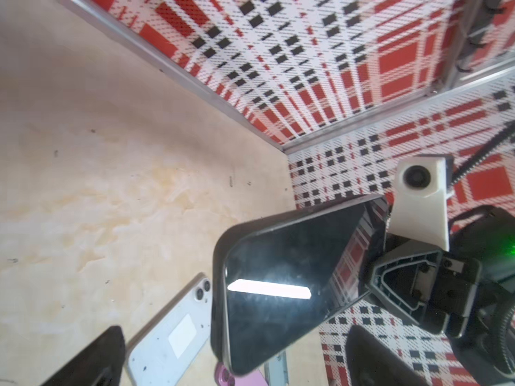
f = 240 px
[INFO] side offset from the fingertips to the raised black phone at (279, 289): Right 1 inch
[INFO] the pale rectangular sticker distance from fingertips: 9 inches
